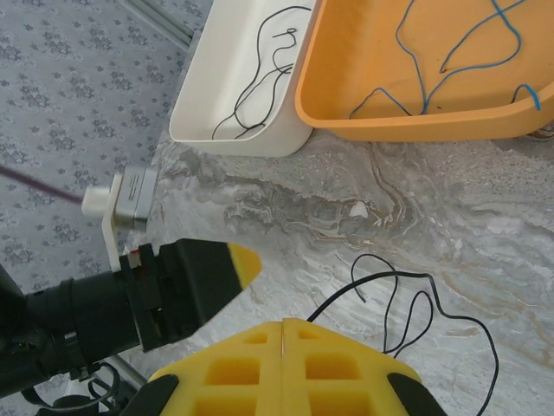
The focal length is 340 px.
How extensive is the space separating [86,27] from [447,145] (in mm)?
735

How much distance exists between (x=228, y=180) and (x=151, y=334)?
1.133ft

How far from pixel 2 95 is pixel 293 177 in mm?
556

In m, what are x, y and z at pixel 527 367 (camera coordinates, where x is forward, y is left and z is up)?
(0.235, -0.175, -0.111)

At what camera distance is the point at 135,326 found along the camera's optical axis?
213 millimetres

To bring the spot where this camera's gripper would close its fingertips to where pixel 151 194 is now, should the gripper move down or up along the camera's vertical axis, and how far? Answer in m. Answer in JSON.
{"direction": "up", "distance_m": 0.046}

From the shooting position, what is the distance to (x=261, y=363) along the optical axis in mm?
69

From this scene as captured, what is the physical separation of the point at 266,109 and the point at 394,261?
11.93 inches

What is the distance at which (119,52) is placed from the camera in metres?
0.737

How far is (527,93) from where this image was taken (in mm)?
281

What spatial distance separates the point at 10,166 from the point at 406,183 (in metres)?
0.673

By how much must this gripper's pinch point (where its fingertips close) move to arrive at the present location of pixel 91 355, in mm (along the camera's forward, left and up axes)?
(113, 116, -55)

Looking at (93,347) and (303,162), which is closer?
(93,347)

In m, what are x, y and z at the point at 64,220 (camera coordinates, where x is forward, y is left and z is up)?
(0.674, 0.430, -0.024)

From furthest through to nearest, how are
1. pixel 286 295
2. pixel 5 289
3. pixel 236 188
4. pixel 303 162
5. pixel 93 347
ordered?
pixel 236 188
pixel 303 162
pixel 286 295
pixel 93 347
pixel 5 289

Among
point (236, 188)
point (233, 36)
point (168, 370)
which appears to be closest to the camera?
point (168, 370)

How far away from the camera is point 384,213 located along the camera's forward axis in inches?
13.41

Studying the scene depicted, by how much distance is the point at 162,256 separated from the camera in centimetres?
22.3

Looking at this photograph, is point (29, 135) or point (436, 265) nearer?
point (436, 265)

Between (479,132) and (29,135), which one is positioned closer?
(479,132)

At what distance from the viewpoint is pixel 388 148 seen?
1.182ft

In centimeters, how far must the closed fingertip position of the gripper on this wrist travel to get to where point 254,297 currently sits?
33.9

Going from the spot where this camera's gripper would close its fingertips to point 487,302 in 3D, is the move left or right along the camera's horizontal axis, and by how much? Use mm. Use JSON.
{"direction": "right", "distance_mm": 163}

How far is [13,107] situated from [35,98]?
0.133 feet

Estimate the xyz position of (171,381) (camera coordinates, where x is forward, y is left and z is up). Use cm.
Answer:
(6.2, 2.0, -3.2)

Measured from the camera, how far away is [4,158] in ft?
1.970

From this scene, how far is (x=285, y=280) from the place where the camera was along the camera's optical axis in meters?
0.399
